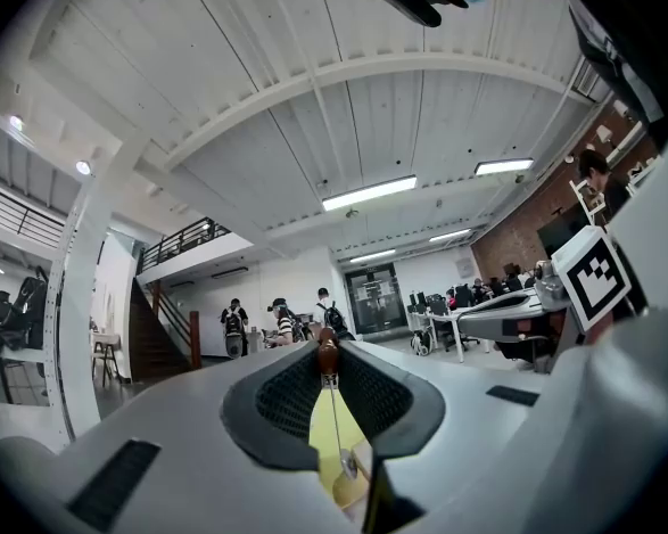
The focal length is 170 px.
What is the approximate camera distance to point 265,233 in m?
3.050

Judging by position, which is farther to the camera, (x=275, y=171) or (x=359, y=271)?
(x=359, y=271)

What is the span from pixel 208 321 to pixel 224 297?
905 mm

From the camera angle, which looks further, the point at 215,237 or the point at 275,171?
the point at 215,237

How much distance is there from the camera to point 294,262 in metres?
4.206

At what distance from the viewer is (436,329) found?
11.134 ft

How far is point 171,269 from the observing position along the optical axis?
3.422m

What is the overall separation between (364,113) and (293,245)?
3.108 meters

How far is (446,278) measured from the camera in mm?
4880

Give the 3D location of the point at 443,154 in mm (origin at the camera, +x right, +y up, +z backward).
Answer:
(1547, 1554, -1884)

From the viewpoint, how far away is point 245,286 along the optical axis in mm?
4274

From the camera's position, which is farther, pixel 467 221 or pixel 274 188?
pixel 467 221

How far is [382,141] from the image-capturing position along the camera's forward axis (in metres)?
1.656

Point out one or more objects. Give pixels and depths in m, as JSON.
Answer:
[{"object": "thin brown-tipped metal spoon", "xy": [329, 356], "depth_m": 0.097}]

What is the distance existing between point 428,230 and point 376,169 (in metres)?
3.154

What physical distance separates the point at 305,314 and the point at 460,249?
17.304ft

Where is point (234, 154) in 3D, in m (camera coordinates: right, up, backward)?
(-1.059, 1.206, -1.452)

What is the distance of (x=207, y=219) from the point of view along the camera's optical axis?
3.716m
